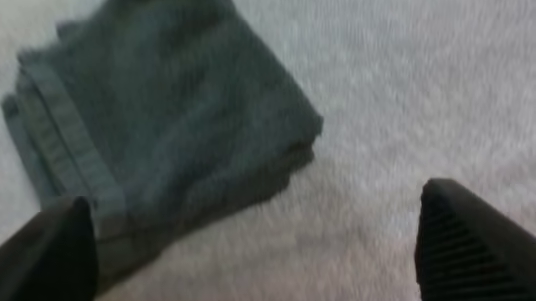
More than 6 cm wide: is that true of the cloth at (159, 113)? Answer yes or no. Yes
What depth does the camera see the cloth at (159, 113) at? Tell me briefly. About 34.4 cm from the camera.
